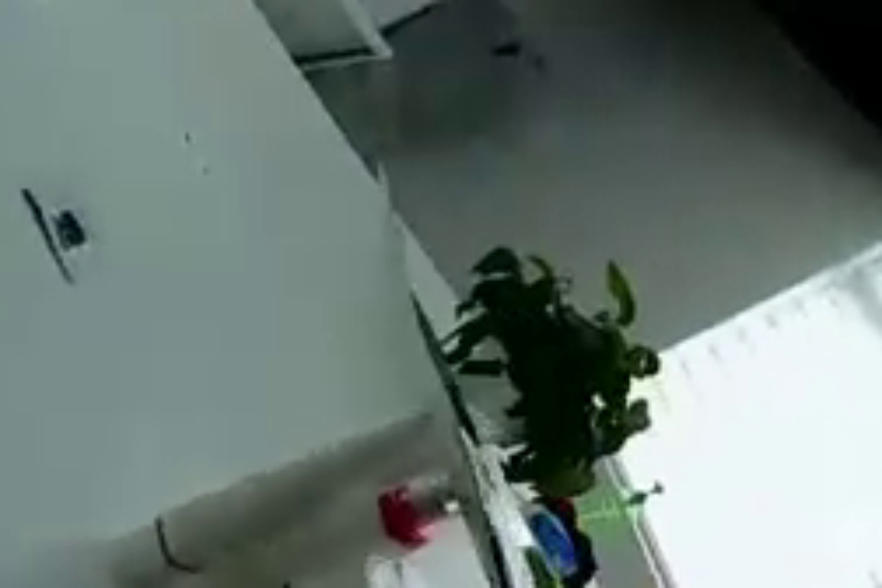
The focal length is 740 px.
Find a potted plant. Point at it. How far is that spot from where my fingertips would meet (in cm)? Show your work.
Where the fingertips would meet: at (490, 582), depth ≈ 12.4 cm
Potted plant: at (572, 362), depth ≈ 104.7 cm
Ahead = object depth - fingertip depth = 104.7 - 12.4 = 92.3 cm
Right of the fingertips ≈ 9.9 cm
Down from the fingertips ≈ 4.2 cm
Total distance = √(ahead² + right² + down²) = √(92.3² + 9.9² + 4.2²) = 92.9 cm
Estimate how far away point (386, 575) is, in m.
0.296
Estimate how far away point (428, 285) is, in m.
1.550
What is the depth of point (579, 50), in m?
3.490
